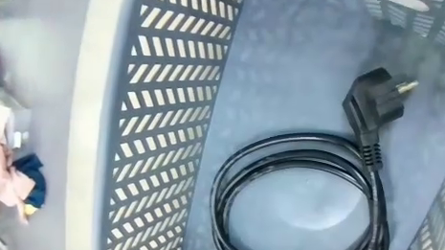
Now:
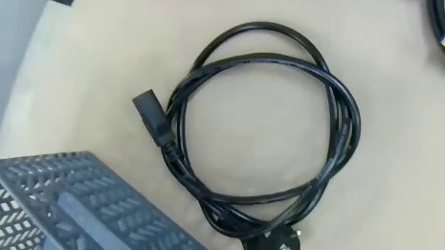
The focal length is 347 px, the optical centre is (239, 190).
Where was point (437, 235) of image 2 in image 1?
out of view
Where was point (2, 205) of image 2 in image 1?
[166, 40]
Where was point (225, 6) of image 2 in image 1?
out of view
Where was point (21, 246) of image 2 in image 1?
[180, 135]
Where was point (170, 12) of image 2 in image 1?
out of view
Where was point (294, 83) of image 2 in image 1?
out of view
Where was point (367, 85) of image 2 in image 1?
out of view
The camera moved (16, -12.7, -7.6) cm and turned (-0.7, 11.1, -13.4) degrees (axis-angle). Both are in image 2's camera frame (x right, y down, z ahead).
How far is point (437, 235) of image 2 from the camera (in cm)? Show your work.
Same point in image 1: out of view, so can't triangulate
Depth ≈ 24.3 cm
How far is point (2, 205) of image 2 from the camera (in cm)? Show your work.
Same point in image 1: (166, 40)
Lens distortion: too large to triangulate
Depth ≈ 27.3 cm
